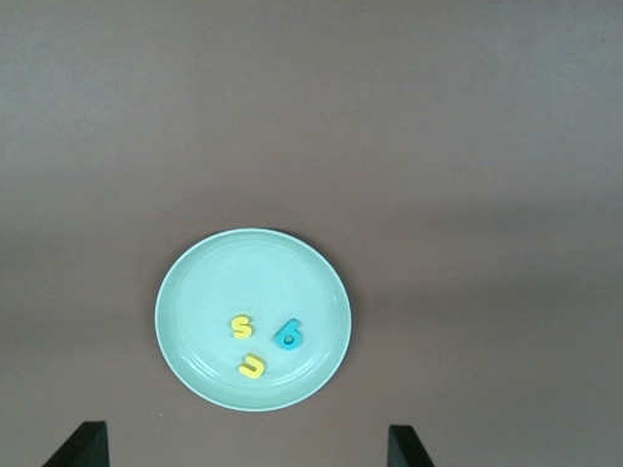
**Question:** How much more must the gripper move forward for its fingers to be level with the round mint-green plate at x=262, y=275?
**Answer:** 32.6 cm.

